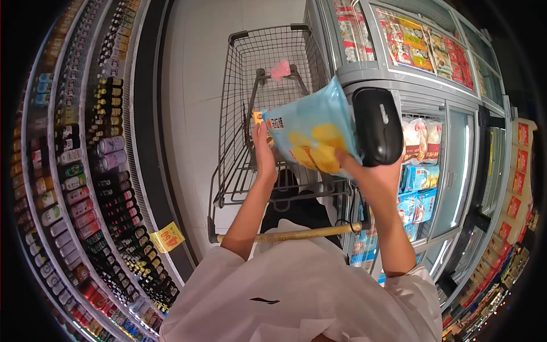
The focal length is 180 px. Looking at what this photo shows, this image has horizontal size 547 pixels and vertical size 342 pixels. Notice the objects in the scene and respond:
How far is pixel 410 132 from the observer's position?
72.5 centimetres

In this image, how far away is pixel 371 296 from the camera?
21.4 centimetres

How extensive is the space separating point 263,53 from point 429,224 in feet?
5.121

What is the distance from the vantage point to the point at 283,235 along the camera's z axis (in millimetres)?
490

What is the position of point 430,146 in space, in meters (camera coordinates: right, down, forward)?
(0.897, -0.133, 0.731)

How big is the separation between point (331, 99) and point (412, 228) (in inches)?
52.57

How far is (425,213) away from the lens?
0.841 metres

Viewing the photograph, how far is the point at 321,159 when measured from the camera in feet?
0.892

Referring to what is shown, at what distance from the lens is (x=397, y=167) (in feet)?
0.648

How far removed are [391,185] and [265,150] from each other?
10.29 inches

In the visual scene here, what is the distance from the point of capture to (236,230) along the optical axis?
0.370 meters

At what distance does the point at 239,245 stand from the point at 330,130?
0.296 meters

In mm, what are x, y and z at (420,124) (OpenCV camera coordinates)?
(793, -253, 708)

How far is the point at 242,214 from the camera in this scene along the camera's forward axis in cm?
37.6

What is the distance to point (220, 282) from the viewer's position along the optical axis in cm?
22.5

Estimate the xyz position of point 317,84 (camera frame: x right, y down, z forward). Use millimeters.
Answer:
(194, -427, 791)

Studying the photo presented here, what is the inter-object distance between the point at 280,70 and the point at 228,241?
33.54 inches

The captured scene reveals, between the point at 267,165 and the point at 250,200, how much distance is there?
3.36 inches
